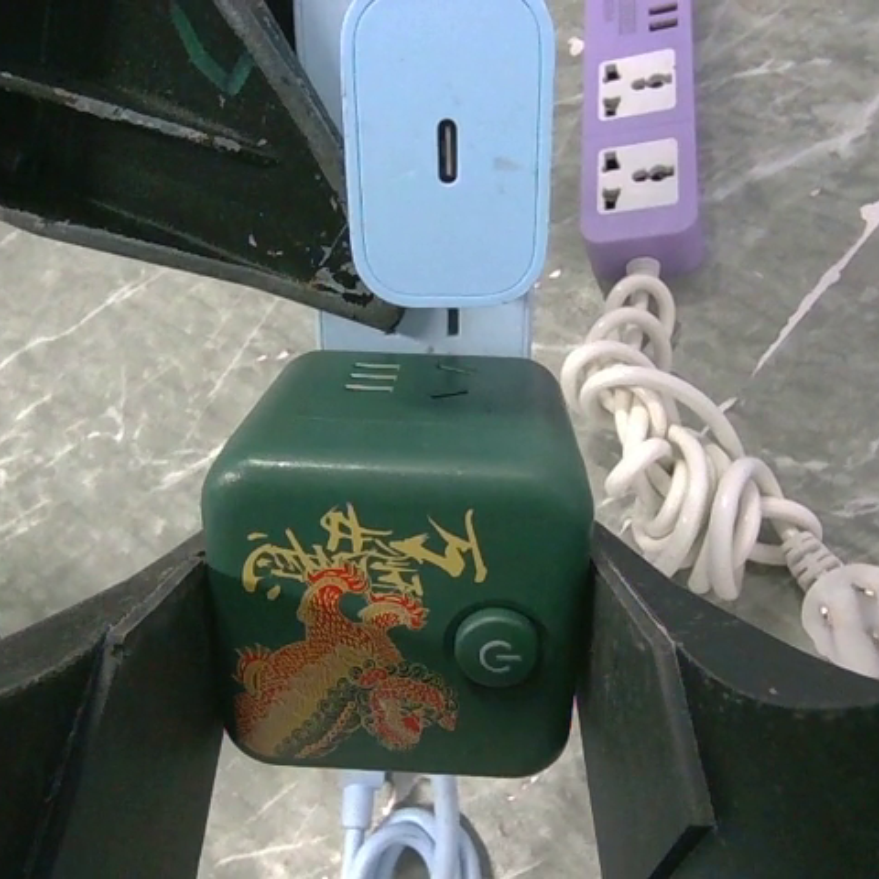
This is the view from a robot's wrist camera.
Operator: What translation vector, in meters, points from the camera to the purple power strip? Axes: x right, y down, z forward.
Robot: (0.084, -0.105, 0.336)
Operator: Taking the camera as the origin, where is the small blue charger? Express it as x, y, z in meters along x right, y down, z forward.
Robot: (0.001, -0.049, 0.103)
